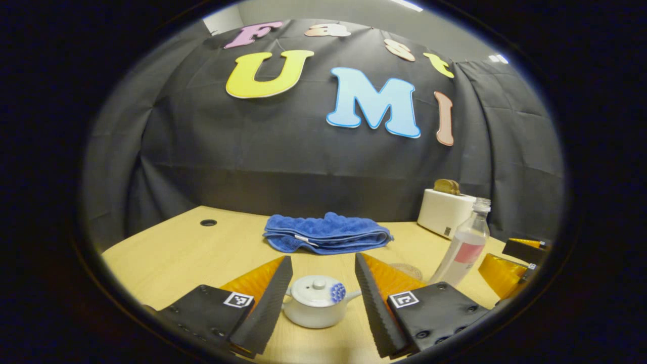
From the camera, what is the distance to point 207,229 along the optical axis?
0.367 m

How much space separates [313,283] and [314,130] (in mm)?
499

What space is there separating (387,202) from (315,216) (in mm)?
271

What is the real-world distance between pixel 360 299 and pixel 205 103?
2.670ft

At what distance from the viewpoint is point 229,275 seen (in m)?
0.213

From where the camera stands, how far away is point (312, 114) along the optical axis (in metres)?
0.511

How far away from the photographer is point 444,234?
404 mm

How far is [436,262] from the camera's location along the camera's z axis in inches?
11.06

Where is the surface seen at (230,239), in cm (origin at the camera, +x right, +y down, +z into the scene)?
(-24.6, 16.6, 35.0)

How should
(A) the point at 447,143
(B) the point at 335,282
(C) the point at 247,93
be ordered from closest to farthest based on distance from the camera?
1. (B) the point at 335,282
2. (C) the point at 247,93
3. (A) the point at 447,143

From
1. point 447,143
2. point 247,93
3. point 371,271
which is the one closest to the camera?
point 371,271

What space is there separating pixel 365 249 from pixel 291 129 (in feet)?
1.570

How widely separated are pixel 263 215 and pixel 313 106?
47.8cm

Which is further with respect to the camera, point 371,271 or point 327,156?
point 327,156

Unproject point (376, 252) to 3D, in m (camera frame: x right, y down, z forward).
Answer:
(0.133, 0.196, 0.364)

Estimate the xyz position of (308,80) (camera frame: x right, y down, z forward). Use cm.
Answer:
(-6.1, -44.5, 49.3)

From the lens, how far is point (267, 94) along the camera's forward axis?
18.36 inches

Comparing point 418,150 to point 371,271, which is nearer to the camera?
point 371,271

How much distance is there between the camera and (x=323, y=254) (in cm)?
34.9

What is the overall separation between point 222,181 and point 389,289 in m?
0.613

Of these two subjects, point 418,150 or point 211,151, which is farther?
point 418,150

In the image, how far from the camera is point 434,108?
50.7 cm

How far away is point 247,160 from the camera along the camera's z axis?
0.510 meters
